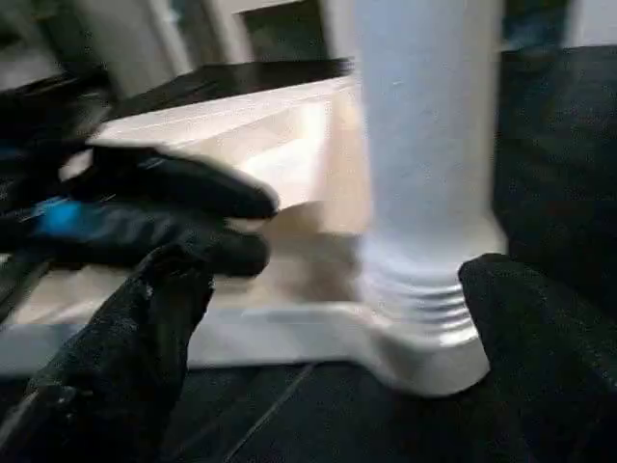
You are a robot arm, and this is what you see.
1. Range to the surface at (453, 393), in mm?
About 164 millimetres
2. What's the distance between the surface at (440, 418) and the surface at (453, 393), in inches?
About 0.5 inches
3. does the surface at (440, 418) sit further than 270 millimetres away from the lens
No
